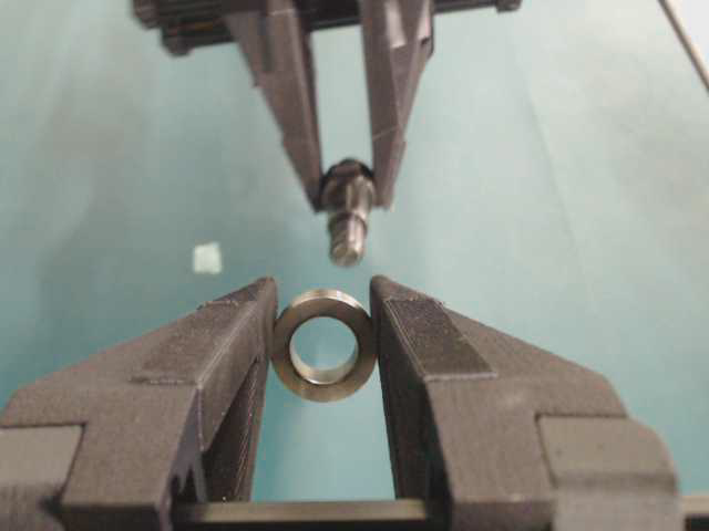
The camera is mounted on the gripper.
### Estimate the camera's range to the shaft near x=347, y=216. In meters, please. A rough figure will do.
~0.20 m

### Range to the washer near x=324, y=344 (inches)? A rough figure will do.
~12 in

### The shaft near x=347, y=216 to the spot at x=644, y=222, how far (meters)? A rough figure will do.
~0.24 m

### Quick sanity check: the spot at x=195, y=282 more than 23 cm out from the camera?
Yes

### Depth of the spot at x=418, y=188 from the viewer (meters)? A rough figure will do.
~0.38 m

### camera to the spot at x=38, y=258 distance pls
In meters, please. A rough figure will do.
~0.32 m

